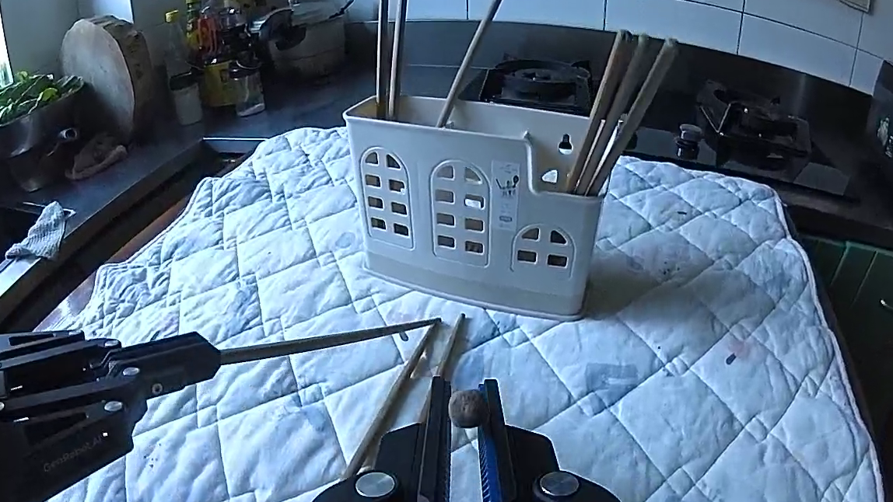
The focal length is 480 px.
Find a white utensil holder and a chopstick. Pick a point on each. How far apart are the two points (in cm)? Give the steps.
White utensil holder: at (469, 216), depth ≈ 34.0 cm
Chopstick: at (457, 86), depth ≈ 34.7 cm
Offset in the image plane ≈ 10.3 cm
Depth offset = 34.7 - 34.0 = 0.7 cm
Straight-line distance = sqrt(offset in the image plane^2 + depth offset^2) = sqrt(10.3^2 + 0.7^2) = 10.3 cm
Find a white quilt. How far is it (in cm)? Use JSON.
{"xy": [698, 384], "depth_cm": 30.8}
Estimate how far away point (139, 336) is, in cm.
35.3
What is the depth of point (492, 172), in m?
0.312
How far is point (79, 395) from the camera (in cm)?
13.1
